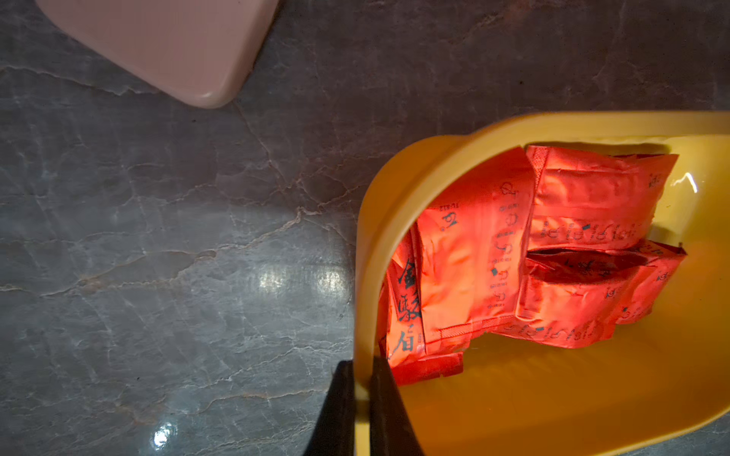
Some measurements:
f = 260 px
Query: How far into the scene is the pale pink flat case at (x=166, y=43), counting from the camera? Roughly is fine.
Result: 9 cm.
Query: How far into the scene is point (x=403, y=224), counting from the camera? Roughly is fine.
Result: 6 cm.
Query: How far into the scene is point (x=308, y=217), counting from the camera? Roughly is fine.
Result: 15 cm.
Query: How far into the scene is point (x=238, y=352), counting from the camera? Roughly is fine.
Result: 17 cm.
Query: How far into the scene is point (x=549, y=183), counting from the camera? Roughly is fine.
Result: 13 cm.
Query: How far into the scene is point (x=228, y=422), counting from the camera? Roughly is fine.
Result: 18 cm.
